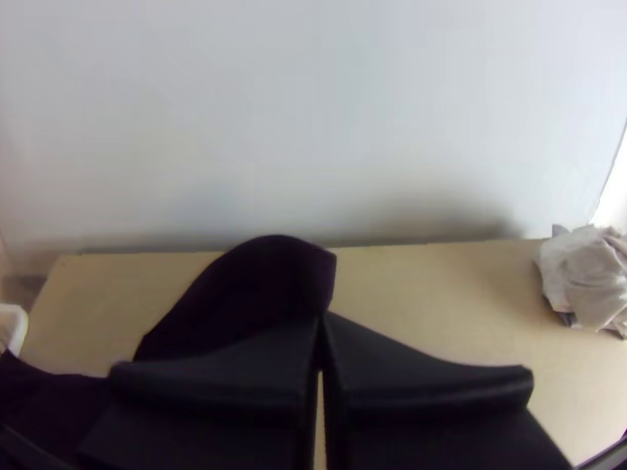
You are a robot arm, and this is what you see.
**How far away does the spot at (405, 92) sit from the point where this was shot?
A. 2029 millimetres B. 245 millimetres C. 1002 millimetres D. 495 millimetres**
D. 495 millimetres

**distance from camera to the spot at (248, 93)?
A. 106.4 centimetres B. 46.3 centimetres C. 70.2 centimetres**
B. 46.3 centimetres

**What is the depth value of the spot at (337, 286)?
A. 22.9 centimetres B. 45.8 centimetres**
B. 45.8 centimetres

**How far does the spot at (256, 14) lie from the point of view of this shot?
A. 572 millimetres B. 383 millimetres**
B. 383 millimetres

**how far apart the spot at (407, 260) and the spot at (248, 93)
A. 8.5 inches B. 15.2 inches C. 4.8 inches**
B. 15.2 inches

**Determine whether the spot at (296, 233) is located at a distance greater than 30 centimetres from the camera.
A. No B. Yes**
B. Yes

